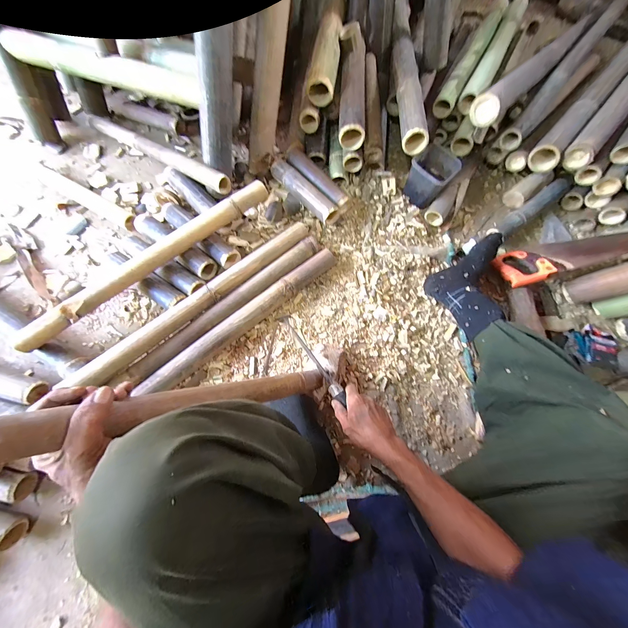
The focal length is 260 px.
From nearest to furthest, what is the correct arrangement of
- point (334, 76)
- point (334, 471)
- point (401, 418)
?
point (334, 471) < point (401, 418) < point (334, 76)

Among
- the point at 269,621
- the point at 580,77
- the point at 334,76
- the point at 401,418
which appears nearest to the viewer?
the point at 269,621

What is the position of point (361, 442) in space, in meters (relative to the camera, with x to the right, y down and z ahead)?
(0.081, 0.220, 0.451)

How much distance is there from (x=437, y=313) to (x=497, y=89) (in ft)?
1.903

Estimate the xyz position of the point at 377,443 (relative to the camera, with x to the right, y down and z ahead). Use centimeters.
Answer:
(10.5, 21.6, 43.9)

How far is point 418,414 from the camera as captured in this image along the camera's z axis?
0.625 m

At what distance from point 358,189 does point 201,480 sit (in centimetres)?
84.3

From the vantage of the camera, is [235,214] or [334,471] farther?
[235,214]

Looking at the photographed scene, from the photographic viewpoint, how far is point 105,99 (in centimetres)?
91.6

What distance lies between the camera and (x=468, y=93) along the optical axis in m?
0.769

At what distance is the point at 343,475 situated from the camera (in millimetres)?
569

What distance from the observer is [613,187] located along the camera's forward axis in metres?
0.690

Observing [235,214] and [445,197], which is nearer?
[235,214]

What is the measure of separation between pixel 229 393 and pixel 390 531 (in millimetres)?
286

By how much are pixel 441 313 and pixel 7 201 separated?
4.301ft

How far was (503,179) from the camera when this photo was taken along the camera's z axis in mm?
860

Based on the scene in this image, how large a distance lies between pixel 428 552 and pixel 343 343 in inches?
16.24

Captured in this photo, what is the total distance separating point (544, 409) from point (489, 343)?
0.451ft

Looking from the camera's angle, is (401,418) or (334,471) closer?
(334,471)

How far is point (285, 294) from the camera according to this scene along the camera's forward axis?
0.670 meters

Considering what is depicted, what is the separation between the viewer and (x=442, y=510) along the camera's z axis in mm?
358

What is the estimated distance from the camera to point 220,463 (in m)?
0.194

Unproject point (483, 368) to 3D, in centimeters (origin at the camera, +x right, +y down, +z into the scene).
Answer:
(33.8, 10.8, 52.6)
